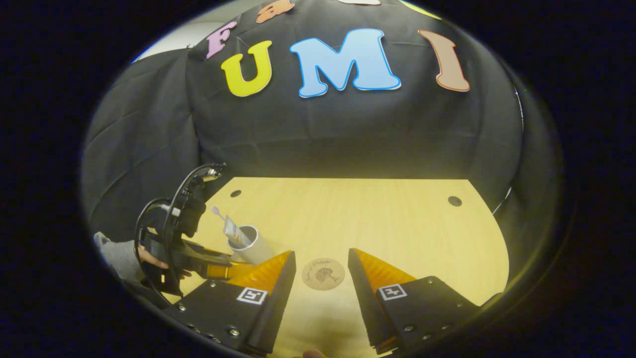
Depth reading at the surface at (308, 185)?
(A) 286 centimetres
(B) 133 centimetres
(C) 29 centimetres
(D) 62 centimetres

D

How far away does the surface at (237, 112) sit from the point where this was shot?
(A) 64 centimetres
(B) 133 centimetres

A

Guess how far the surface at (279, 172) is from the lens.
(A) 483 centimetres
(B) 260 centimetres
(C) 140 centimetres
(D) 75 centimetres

D

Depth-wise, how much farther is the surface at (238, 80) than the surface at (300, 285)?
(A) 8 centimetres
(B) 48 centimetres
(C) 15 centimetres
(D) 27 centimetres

D

